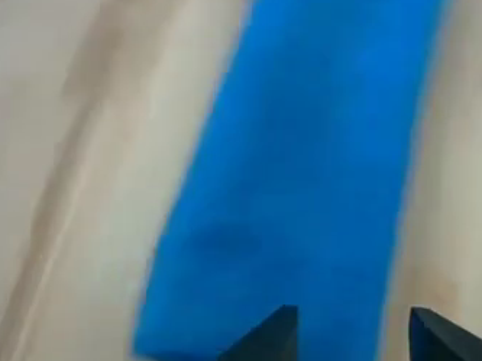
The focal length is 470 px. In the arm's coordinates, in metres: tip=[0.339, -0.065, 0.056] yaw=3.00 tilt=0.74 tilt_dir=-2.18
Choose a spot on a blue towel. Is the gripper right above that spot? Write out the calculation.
Blue towel: pixel (277, 239)
Where the gripper would land: (302, 340)
Error right in the image ≈ -0.009 m
Error up in the image ≈ 0.030 m
Image right, in the arm's axes = (cos(yaw), sin(yaw)) = (cos(3.00), sin(3.00)) = (-0.990, 0.141)
Image up, in the arm's axes = (-sin(yaw), cos(yaw)) = (-0.141, -0.990)
Move = error right * image right + error up * image up = -0.009 * (-0.990, 0.141) + 0.030 * (-0.141, -0.990) = (0.005, -0.031) m
Target = tip + move = (0.339, -0.065) + (0.005, -0.031) = (0.344, -0.096) m
Length of the move = sqrt(0.005^2 + (-0.031)^2) = 0.031 m
Lined up (within 0.02 m)? 0.031 >= 0.02, so no
